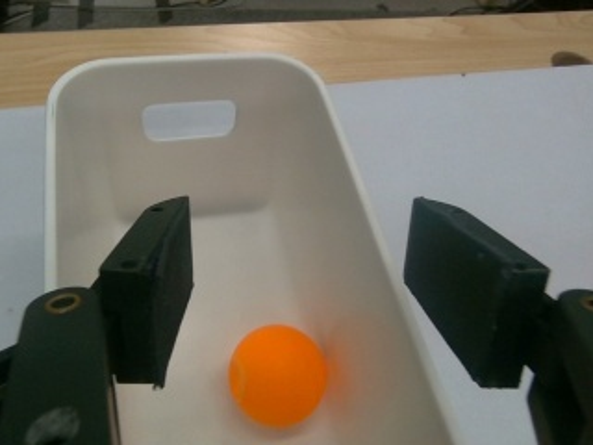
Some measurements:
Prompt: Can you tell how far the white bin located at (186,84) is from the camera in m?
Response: about 0.157 meters

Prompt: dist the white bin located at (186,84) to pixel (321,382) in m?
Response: about 0.137 meters

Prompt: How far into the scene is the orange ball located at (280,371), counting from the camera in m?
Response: about 0.169 meters

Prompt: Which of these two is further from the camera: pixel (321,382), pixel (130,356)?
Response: pixel (321,382)

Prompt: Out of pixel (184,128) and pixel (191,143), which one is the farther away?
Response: pixel (184,128)

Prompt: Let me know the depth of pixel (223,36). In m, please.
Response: about 0.339 meters

